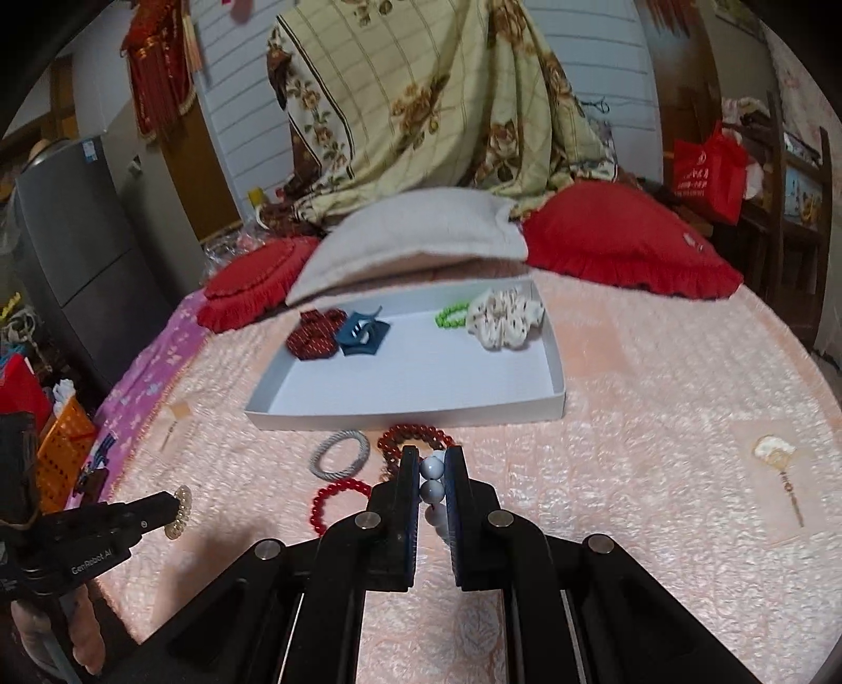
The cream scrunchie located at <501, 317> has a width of 9.0 cm.
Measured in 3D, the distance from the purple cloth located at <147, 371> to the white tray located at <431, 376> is 74.7 cm.
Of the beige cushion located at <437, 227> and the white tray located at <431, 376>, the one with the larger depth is the beige cushion.
